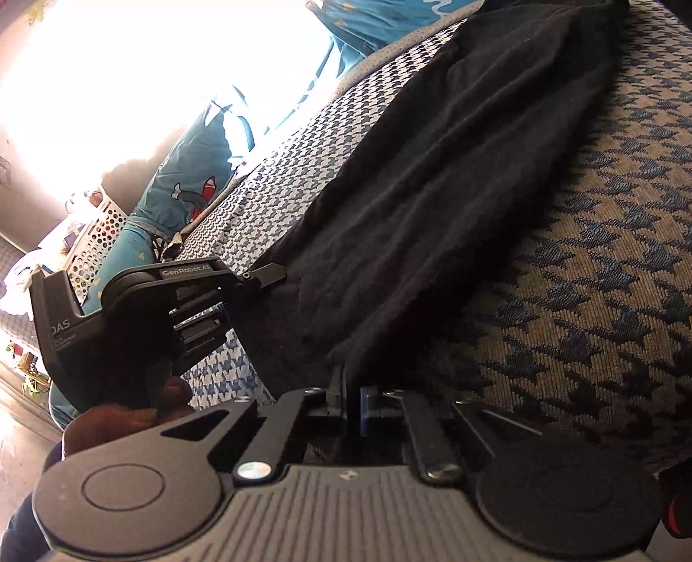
Give me the range from the camera to the black garment @ x=454, y=172. A rough figure will do.
=> 184mm
For this image, determine the depth of the cover @ x=606, y=281. A rough figure will do.
=> 101mm
Which is closer to the camera if you compare the spot at pixel x=348, y=244 and the white perforated basket @ x=99, y=242?
=> The spot at pixel x=348, y=244
Tell me how far into the scene the spot at pixel x=472, y=312 sits, measured from the camera. A rough figure will do.
=> 143mm
Where along the depth axis is the spot at pixel x=501, y=349, counting from the camera? A rough figure will do.
=> 126mm
